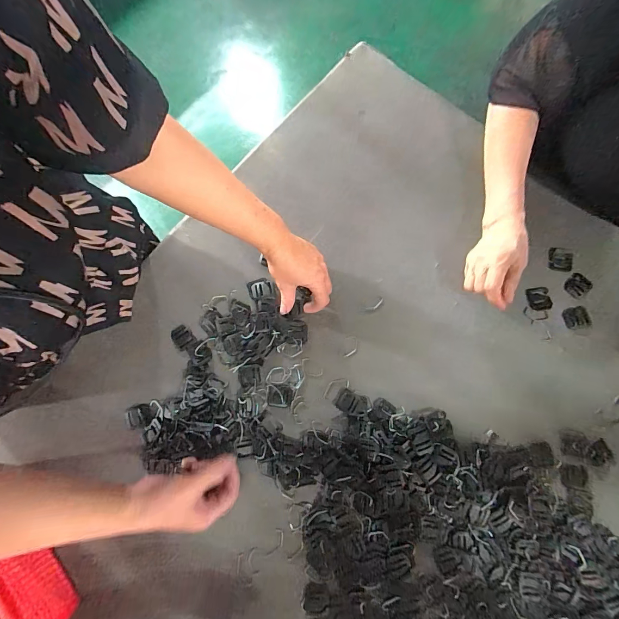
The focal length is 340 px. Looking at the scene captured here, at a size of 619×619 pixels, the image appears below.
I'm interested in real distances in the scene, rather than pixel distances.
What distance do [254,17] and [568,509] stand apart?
2.032 metres

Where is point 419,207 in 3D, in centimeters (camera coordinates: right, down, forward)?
(17.5, -16.2, 53.4)

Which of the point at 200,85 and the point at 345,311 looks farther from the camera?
the point at 200,85

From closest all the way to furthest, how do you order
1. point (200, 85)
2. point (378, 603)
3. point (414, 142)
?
point (378, 603), point (414, 142), point (200, 85)

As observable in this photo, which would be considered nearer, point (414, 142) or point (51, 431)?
point (51, 431)

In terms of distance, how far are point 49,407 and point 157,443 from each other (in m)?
0.168

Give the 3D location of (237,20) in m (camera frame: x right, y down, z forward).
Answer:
(-0.308, -1.243, 1.450)

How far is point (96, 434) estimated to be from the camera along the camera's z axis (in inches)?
19.27

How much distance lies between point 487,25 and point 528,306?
1271mm

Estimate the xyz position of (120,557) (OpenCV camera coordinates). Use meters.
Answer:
(-0.260, 0.341, 0.464)

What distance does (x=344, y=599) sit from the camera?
438 mm

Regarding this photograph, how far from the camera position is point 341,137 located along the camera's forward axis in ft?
1.902

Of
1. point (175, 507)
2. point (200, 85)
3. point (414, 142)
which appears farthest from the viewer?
point (200, 85)

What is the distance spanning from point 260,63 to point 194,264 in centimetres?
131.4

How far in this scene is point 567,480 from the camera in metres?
0.464

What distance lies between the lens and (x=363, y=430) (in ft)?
1.544

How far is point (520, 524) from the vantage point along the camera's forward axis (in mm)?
442

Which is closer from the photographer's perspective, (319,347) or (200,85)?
(319,347)

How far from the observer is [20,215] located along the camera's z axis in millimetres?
196

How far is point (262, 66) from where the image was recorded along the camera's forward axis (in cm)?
142.4

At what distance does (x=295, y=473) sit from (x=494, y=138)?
0.567 m

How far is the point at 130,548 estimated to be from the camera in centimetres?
46.7

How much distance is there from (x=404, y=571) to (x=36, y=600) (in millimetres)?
447
